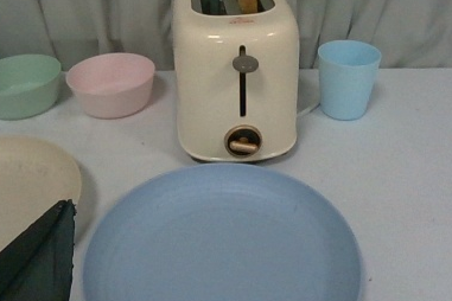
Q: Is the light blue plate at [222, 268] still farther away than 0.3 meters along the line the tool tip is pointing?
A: No.
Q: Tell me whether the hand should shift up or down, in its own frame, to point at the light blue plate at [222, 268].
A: Down.
